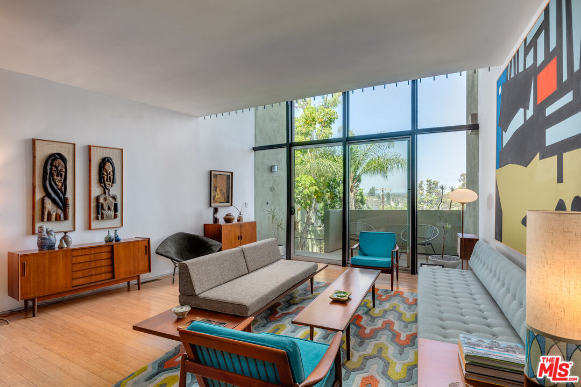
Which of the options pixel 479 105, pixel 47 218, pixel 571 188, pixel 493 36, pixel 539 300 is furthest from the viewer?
pixel 479 105

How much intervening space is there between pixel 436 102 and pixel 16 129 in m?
6.07

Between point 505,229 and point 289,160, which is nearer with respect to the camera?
point 505,229

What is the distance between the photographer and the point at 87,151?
4230mm

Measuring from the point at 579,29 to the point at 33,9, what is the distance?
368 centimetres

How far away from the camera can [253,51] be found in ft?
9.84

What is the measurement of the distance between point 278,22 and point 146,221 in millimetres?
3833

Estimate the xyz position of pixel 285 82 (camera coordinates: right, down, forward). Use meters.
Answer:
(-0.06, -1.40, 3.83)

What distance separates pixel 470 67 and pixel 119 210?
501 centimetres

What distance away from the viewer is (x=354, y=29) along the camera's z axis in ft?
8.49

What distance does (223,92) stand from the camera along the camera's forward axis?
4242 mm

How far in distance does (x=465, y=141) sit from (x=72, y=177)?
5.90m

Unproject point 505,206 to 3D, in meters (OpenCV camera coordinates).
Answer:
(2.26, 0.14, 3.18)

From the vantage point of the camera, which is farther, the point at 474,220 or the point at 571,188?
the point at 474,220

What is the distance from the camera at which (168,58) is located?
10.4 feet

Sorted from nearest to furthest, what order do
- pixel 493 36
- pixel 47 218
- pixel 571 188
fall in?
pixel 571 188 → pixel 493 36 → pixel 47 218

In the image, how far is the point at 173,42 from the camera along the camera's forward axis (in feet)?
9.27

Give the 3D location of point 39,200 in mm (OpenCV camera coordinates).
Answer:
(-3109, 90, 3742)

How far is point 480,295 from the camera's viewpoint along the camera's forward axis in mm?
2842

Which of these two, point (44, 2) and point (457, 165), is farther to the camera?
point (457, 165)

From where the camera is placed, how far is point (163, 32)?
2.64 m

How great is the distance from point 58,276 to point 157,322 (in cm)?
210

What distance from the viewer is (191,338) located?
1418 millimetres
